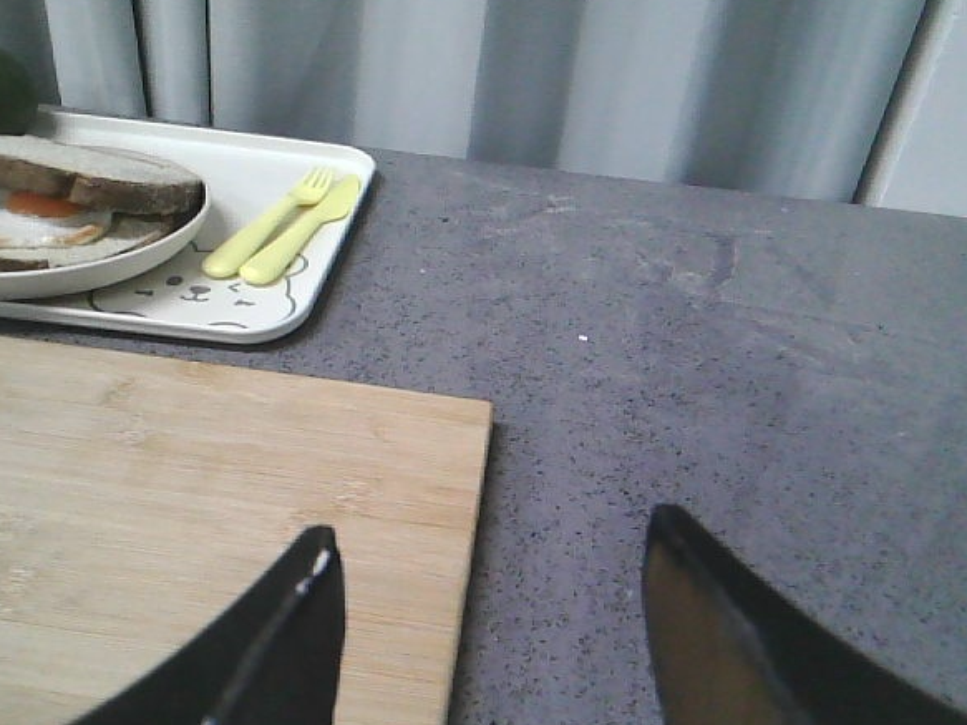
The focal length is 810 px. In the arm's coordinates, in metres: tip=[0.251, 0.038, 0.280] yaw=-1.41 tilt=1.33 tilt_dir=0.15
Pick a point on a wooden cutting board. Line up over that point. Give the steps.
Wooden cutting board: at (133, 485)
Spot straight below the gripper: below the picture
Error right in the picture ≈ -0.140 m
Error up in the picture ≈ 0.170 m
Picture right, in the arm's axes = (cos(yaw), sin(yaw)) = (cos(-1.41), sin(-1.41)) = (0.160, -0.987)
Picture up, in the arm's axes = (-sin(yaw), cos(yaw)) = (0.987, 0.160)
Move = error right · picture right + error up · picture up = -0.140 · (0.160, -0.987) + 0.170 · (0.987, 0.160) = (0.145, 0.165) m
Target = tip + move = (0.251, 0.038) + (0.145, 0.165) = (0.396, 0.203) m
Distance to move = √(0.145² + 0.165²) = 0.220 m
Lined up before moving (within 0.02 m)? 0.220 ≥ 0.02, so no
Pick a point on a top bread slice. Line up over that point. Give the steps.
Top bread slice: at (121, 181)
Spot straight below the gripper: below the picture
Error right in the picture ≈ -0.202 m
Error up in the picture ≈ 0.357 m
Picture right, in the arm's axes = (cos(yaw), sin(yaw)) = (cos(-1.41), sin(-1.41)) = (0.160, -0.987)
Picture up, in the arm's axes = (-sin(yaw), cos(yaw)) = (0.987, 0.160)
Move = error right · picture right + error up · picture up = -0.202 · (0.160, -0.987) + 0.357 · (0.987, 0.160) = (0.320, 0.256) m
Target = tip + move = (0.251, 0.038) + (0.320, 0.256) = (0.571, 0.294) m
Distance to move = √(0.320² + 0.256²) = 0.410 m
Lined up before moving (within 0.02 m)? 0.410 ≥ 0.02, so no
